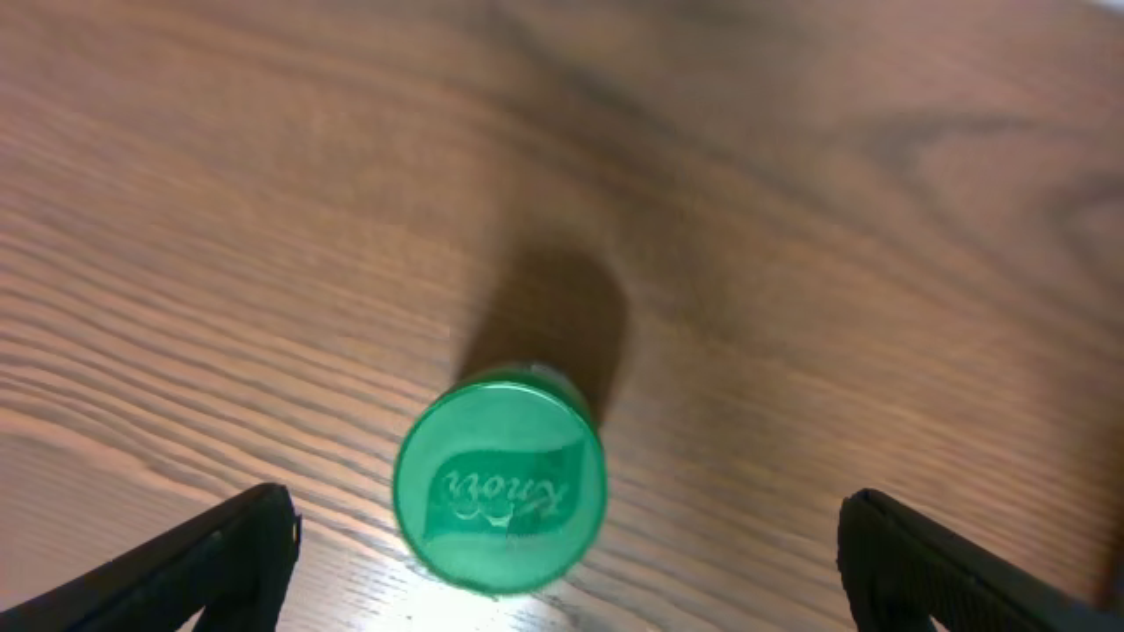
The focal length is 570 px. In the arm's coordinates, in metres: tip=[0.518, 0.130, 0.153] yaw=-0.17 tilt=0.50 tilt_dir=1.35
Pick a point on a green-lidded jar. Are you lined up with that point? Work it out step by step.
Green-lidded jar: pixel (501, 481)
Going straight down, the gripper lands at: (554, 436)
Offset right in the image ≈ -0.016 m
Offset up in the image ≈ -0.014 m
Image right, in the arm's axes = (cos(yaw), sin(yaw)) = (cos(-0.17), sin(-0.17)) = (0.986, -0.169)
Image up, in the arm's axes = (-sin(yaw), cos(yaw)) = (0.169, 0.986)
Move = offset right × image right + offset up × image up = -0.016 × (0.986, -0.169) + (-0.014) × (0.169, 0.986) = (-0.018, -0.011) m
New position = tip + move = (0.518, 0.130) + (-0.018, -0.011) = (0.500, 0.119) m
Distance to move = √((-0.018)² + (-0.011)²) = 0.021 m
Lined up (within 0.02 m)? 0.021 ≥ 0.02, so no
